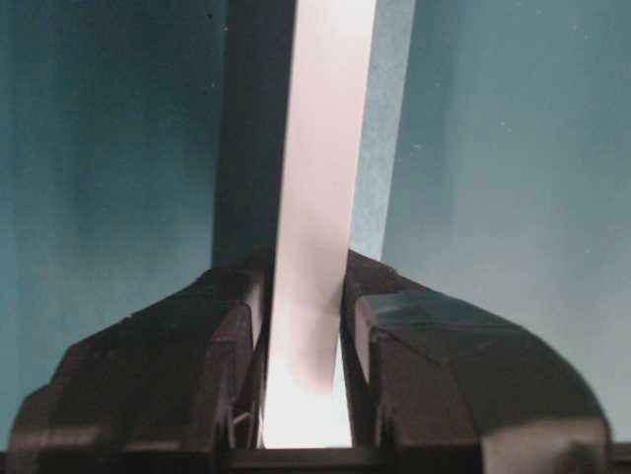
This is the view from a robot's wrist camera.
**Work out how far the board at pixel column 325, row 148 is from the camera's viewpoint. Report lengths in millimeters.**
125 mm

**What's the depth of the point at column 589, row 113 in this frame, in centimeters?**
16.9 cm

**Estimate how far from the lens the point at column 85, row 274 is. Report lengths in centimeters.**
17.8 cm

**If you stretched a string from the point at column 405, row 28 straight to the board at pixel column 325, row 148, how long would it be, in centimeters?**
5.6 cm

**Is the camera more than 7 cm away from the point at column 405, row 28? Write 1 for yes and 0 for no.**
1

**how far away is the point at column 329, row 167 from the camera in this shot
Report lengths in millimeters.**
126 mm

